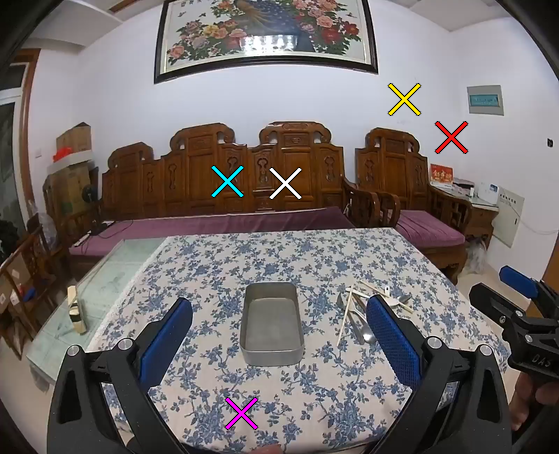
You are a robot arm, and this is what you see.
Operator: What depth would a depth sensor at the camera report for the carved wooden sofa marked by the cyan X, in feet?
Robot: 4.9
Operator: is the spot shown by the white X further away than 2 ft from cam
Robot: Yes.
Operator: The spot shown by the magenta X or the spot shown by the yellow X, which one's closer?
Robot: spot shown by the magenta X
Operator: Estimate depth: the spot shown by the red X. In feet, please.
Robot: 4.5
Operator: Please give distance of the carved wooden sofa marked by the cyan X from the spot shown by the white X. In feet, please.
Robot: 1.4
